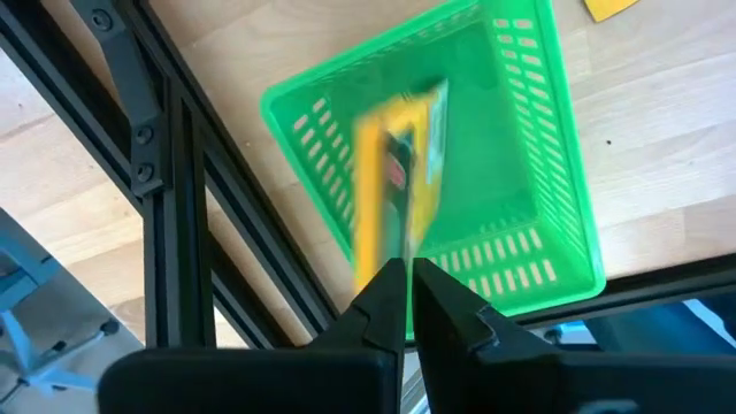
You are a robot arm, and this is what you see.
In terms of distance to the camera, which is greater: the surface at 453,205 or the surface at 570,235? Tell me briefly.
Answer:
The surface at 453,205, by depth.
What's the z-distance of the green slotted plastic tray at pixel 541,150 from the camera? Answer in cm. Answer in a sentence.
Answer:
The green slotted plastic tray at pixel 541,150 sits about 18.0 cm away.
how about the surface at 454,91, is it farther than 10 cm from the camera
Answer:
yes
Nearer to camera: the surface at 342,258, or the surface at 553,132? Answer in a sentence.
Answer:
I'd say the surface at 553,132.
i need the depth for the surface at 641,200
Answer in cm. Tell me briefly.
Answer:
22.1 cm, roughly.
